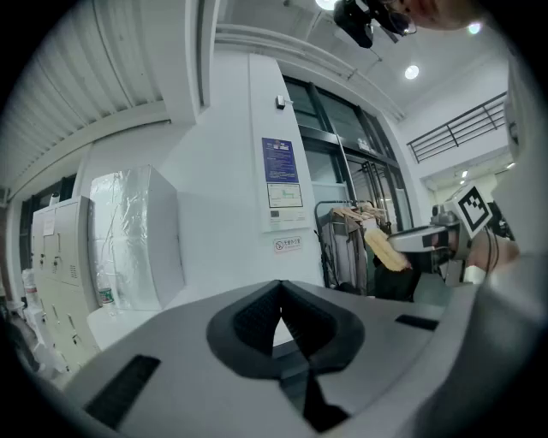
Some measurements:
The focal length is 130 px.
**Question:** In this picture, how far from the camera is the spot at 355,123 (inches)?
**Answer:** That's 114.8 inches.

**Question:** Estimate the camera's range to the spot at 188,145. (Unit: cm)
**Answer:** Around 88.9 centimetres.

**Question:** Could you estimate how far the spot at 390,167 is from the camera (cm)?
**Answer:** Roughly 264.8 centimetres.

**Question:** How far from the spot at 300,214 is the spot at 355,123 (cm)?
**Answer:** ~392.2 centimetres

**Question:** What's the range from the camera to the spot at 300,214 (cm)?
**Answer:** Estimated at 107.8 centimetres.

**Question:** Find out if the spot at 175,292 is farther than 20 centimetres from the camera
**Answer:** yes

